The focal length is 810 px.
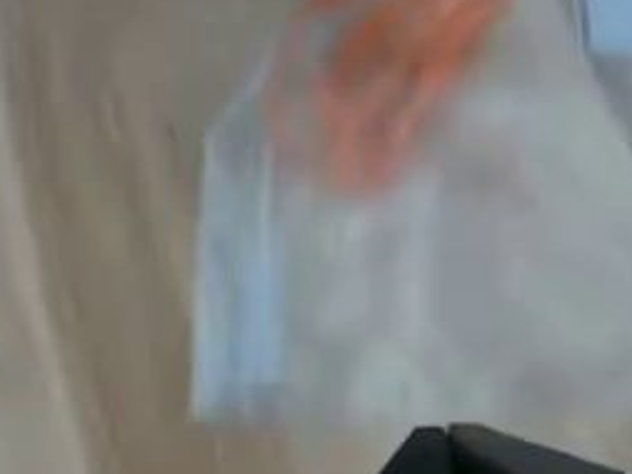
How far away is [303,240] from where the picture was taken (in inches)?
9.02

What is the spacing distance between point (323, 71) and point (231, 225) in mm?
54

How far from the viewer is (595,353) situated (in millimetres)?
208

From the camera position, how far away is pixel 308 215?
23.1cm

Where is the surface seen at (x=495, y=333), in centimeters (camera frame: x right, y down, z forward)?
(4.8, 2.6, 21.3)

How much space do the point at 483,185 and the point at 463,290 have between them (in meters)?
0.031

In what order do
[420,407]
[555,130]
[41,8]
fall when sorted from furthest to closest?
[41,8], [555,130], [420,407]

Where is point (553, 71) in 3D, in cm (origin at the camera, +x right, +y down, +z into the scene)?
(6.9, -4.8, 23.6)

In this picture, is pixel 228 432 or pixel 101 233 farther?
pixel 101 233

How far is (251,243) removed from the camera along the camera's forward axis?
231 mm

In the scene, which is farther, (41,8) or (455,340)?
(41,8)

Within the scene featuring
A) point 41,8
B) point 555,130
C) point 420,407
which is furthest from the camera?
point 41,8

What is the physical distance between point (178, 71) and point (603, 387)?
0.501ft

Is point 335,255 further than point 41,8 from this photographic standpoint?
No

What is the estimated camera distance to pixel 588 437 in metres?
0.201

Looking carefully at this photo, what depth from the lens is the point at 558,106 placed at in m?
0.232

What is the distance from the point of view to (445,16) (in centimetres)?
24.5

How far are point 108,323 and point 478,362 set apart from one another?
103 mm

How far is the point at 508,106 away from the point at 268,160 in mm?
71

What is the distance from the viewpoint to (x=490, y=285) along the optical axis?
0.715 ft

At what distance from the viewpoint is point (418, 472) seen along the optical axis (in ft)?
0.281

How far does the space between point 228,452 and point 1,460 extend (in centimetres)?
6.3

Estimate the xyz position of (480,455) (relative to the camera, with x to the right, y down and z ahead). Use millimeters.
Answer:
(18, 24, 87)
